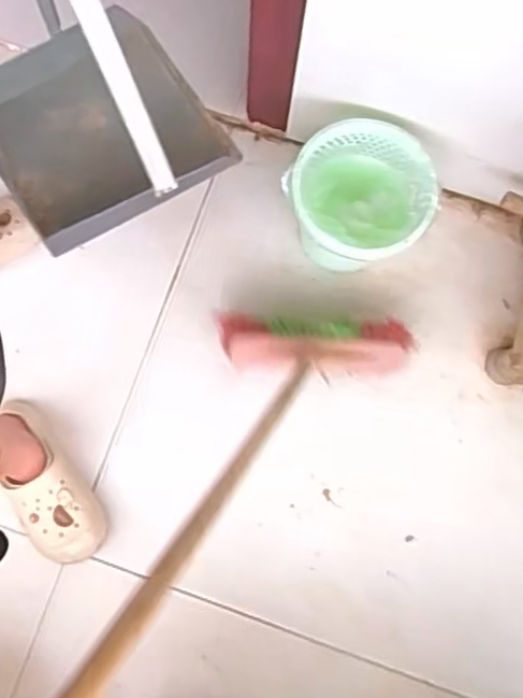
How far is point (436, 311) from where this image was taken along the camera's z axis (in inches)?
50.56

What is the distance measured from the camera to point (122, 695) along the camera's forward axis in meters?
1.143

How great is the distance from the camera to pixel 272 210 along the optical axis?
127.2 cm

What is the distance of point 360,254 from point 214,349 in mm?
345

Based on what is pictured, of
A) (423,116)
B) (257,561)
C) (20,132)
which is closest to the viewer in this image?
(20,132)

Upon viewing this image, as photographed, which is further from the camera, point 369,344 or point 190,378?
point 190,378

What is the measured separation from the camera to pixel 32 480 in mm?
1082

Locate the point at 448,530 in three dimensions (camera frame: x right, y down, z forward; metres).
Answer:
(0.312, 0.298, 1.222)

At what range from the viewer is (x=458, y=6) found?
0.839 m

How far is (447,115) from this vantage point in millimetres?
1036

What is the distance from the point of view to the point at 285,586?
3.854 feet

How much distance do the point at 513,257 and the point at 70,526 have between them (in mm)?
931

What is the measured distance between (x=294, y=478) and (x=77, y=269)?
51.1 cm

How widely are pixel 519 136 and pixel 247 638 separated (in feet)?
2.931

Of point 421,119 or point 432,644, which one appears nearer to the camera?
point 421,119

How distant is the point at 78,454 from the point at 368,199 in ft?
2.113

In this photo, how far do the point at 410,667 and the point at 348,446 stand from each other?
349mm

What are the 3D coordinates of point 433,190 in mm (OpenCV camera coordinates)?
(264, -244, 1051)

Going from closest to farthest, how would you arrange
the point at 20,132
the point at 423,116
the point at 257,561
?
the point at 20,132 < the point at 423,116 < the point at 257,561

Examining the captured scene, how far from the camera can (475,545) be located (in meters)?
1.221

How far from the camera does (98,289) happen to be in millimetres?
1197

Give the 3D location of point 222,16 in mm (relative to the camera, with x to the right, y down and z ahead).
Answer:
(-76, -650, 1289)
